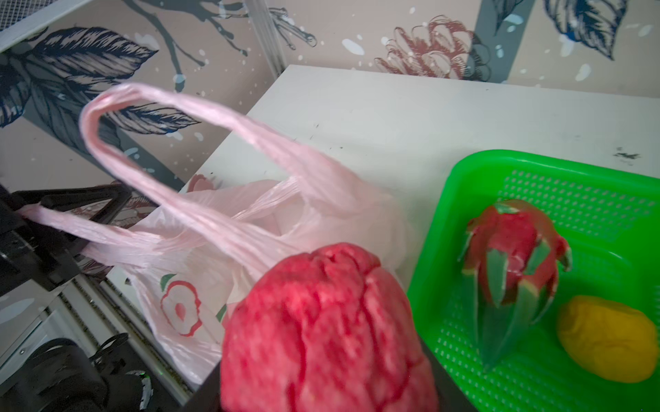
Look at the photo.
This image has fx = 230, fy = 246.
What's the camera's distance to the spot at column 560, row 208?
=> The depth of the spot at column 560, row 208 is 300 mm.
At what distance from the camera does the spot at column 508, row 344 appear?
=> Looking through the camera, the spot at column 508, row 344 is about 232 mm away.
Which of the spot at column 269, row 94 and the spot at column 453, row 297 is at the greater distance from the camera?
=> Depth comparison of the spot at column 269, row 94 and the spot at column 453, row 297: the farther is the spot at column 269, row 94.
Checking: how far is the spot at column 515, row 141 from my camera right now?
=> Along the camera's viewing axis, the spot at column 515, row 141 is 420 mm out.
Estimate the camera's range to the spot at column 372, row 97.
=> The spot at column 372, row 97 is at a depth of 570 mm.
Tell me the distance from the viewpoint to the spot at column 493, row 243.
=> Looking through the camera, the spot at column 493, row 243 is about 257 mm away.
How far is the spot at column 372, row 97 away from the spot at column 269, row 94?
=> The distance from the spot at column 372, row 97 to the spot at column 269, row 94 is 309 mm.
